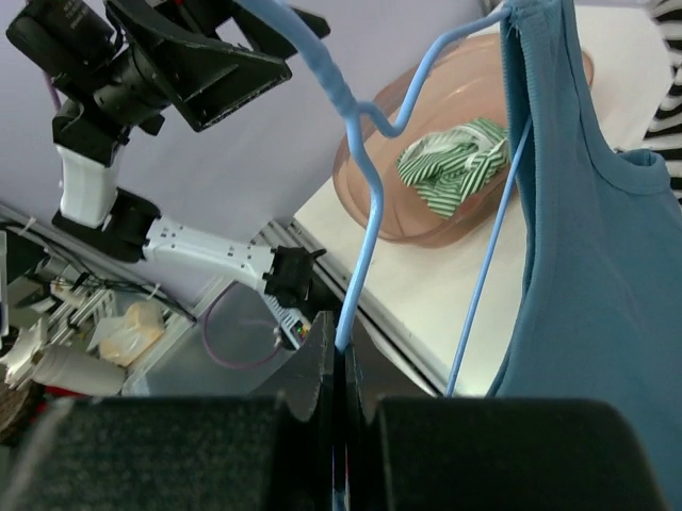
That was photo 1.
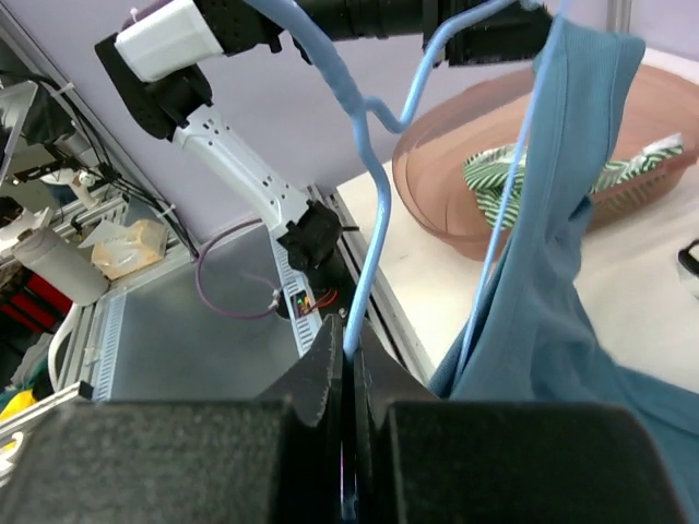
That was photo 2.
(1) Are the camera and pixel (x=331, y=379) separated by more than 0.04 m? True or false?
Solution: true
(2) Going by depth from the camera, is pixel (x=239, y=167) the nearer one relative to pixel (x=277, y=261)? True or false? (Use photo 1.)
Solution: false
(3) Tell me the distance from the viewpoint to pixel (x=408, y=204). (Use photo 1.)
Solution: Depth: 0.773 m.
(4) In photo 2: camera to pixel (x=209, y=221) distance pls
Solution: Depth: 0.907 m.
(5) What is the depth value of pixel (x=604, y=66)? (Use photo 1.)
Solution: 0.713 m.
